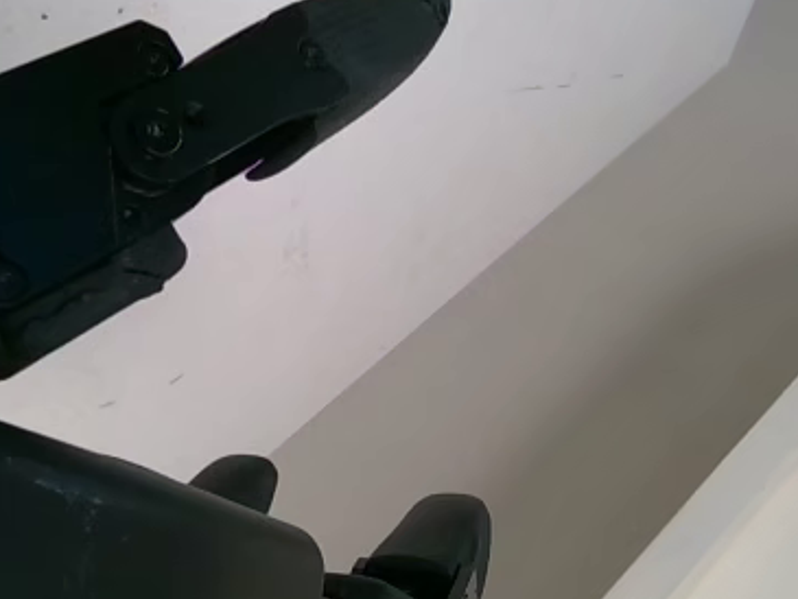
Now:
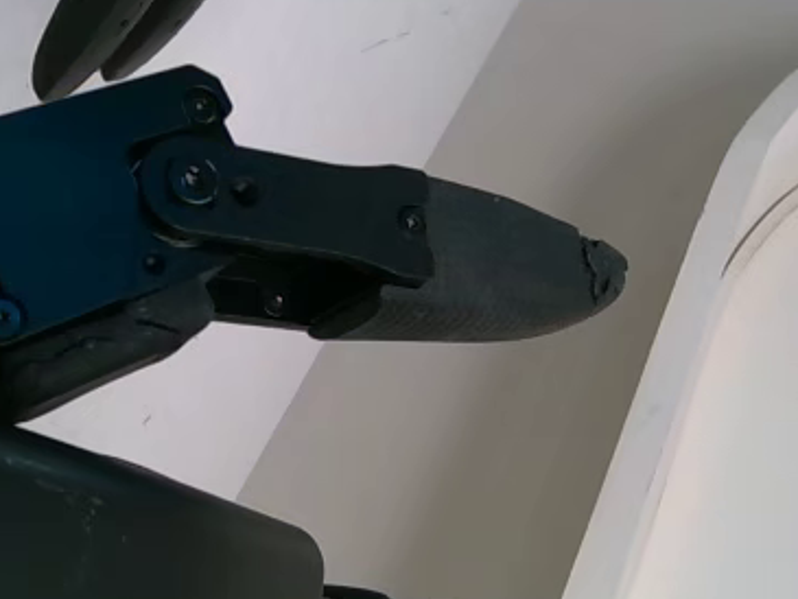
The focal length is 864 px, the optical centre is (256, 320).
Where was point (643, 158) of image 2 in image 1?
[772, 285]
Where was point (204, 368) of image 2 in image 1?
[248, 350]
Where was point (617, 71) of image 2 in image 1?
[778, 188]
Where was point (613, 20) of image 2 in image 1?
[793, 135]
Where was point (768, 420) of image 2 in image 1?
out of view
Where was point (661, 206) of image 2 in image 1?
[772, 340]
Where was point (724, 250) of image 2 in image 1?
out of view
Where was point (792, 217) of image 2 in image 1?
out of view
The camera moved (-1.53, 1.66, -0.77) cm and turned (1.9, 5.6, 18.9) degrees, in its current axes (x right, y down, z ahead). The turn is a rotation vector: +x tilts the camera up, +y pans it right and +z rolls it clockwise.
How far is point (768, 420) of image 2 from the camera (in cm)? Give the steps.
Match in image 1: out of view, so can't triangulate
Depth by eye ≈ 92.5 cm
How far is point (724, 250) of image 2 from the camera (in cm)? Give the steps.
Match in image 1: out of view, so can't triangulate
Depth by eye ≈ 83.7 cm
